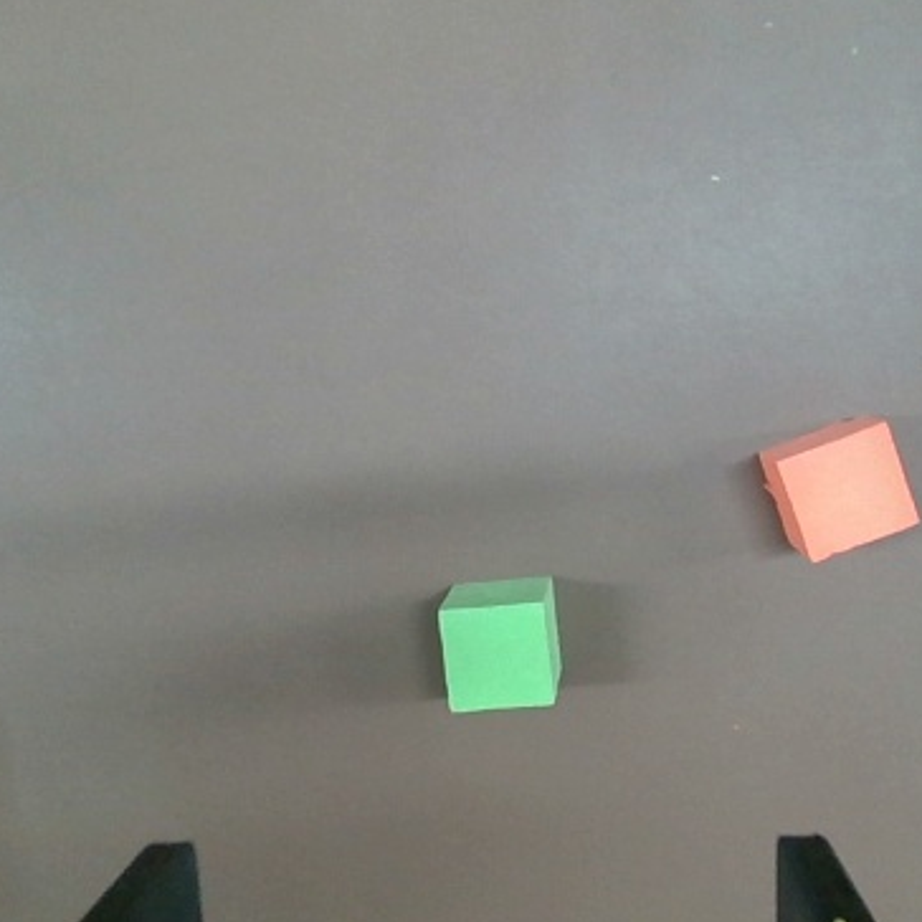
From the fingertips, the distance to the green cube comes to 37.7 centimeters.
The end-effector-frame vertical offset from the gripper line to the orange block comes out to 2.4 centimeters up.
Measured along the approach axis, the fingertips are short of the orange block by 35.6 centimeters.
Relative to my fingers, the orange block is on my right.
